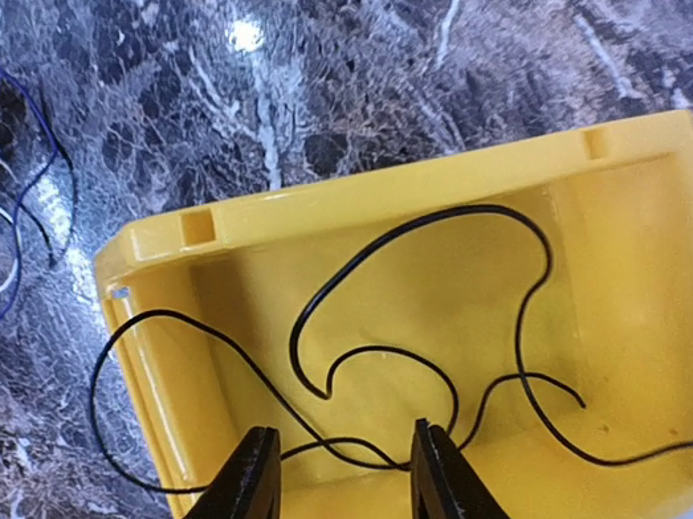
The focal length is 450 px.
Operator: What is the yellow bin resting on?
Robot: A dark, stone-look surface
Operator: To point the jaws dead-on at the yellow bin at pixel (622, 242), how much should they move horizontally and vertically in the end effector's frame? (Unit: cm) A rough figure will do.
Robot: Right by 9 cm, up by 3 cm
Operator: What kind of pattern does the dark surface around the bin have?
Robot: Marble-like, with pale veins
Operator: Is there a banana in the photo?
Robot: No, there is no banana in view.
